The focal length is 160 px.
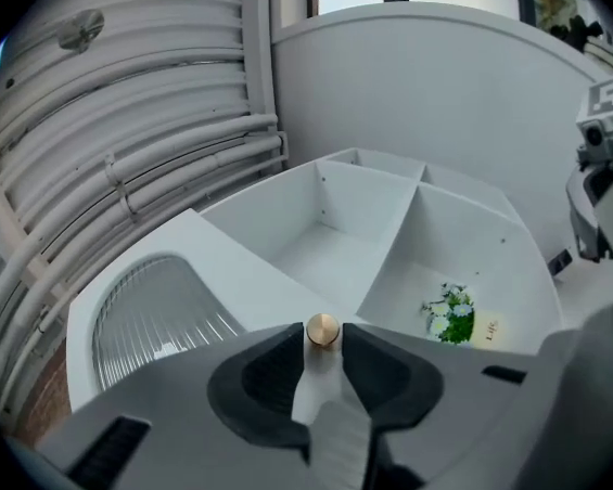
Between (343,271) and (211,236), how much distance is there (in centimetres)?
36.8

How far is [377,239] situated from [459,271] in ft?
0.946

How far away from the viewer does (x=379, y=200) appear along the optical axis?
447 millimetres

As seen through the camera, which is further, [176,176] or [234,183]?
[234,183]

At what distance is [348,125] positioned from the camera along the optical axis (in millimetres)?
899

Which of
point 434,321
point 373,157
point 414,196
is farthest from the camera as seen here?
point 373,157

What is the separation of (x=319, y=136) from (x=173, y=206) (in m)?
1.049

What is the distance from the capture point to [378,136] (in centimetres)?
82.9

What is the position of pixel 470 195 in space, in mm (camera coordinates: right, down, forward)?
(630, -194, 443)

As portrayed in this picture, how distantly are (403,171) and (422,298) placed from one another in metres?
0.514

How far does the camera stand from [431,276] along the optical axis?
1.353 ft

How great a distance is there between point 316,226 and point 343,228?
4.26 inches

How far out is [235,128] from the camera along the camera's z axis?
2.584ft

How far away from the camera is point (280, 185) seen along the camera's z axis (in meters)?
0.439

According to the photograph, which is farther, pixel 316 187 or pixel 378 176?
pixel 316 187

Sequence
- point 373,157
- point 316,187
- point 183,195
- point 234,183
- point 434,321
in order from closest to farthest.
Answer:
point 434,321 → point 316,187 → point 373,157 → point 183,195 → point 234,183

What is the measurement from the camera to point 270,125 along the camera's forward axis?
963mm

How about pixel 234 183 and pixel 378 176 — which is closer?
pixel 378 176

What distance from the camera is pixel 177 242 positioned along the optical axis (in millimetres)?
207

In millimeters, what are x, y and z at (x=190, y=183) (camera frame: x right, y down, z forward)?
(-651, -336, 793)

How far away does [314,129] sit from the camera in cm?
106.5

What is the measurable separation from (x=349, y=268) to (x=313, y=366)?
39.9 cm

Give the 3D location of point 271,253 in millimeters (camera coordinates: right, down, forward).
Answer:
(-107, 25, 504)
